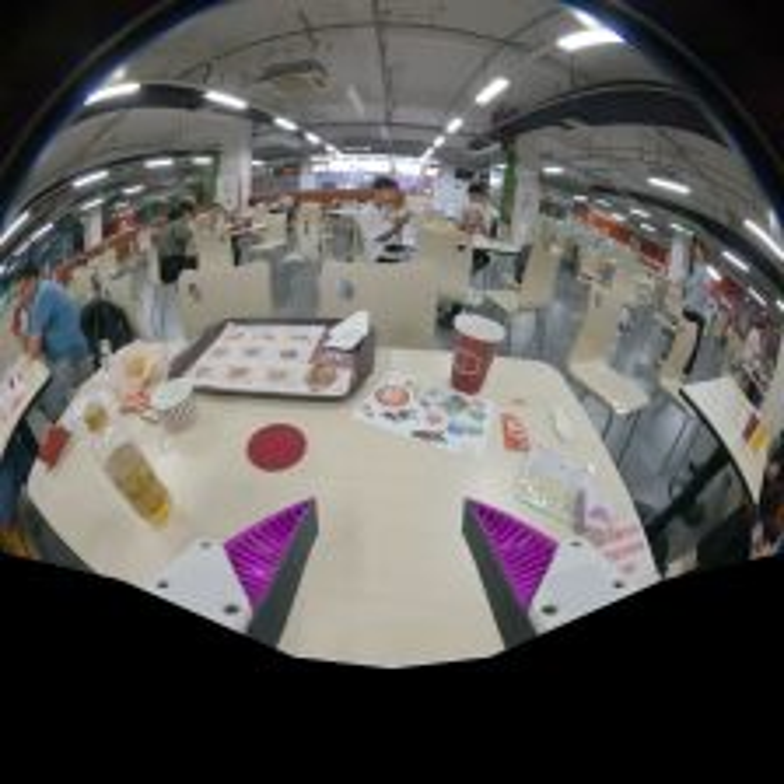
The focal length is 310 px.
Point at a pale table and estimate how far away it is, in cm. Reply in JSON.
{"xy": [369, 526], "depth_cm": 32.8}
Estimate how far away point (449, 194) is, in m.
6.366
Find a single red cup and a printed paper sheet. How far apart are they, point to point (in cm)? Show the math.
Single red cup: pixel (477, 351), depth: about 48.5 cm
Printed paper sheet: pixel (428, 411), depth: about 50.1 cm
Gap in the image plane: about 12.6 cm
Depth gap = 50.1 - 48.5 = 1.6 cm
Straight-line distance = sqrt(gap in the image plane^2 + depth gap^2) = sqrt(12.6^2 + 1.6^2) = 12.7 cm
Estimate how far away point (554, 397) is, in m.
0.562
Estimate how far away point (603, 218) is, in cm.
540.6
